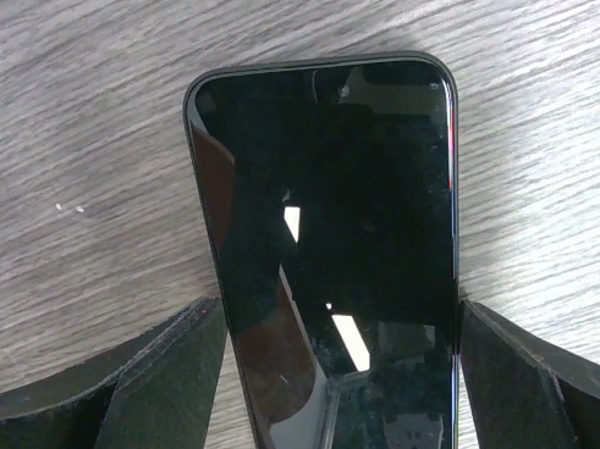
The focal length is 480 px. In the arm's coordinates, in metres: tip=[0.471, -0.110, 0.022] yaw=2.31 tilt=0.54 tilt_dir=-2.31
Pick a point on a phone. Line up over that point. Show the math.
Phone: pixel (324, 159)
Spot straight below the gripper: (341, 308)
Offset right in the image ≈ -0.004 m
Offset up in the image ≈ 0.047 m
Image right, in the arm's axes = (cos(yaw), sin(yaw)) = (cos(2.31), sin(2.31)) = (-0.674, 0.739)
Image up, in the arm's axes = (-sin(yaw), cos(yaw)) = (-0.739, -0.674)
Move = offset right × image right + offset up × image up = -0.004 × (-0.674, 0.739) + 0.047 × (-0.739, -0.674) = (-0.032, -0.035) m
Target = tip + move = (0.471, -0.110) + (-0.032, -0.035) = (0.439, -0.145) m
Distance to move = √((-0.032)² + (-0.035)²) = 0.047 m
Lined up already (within 0.02 m)? 0.047 ≥ 0.02, so no
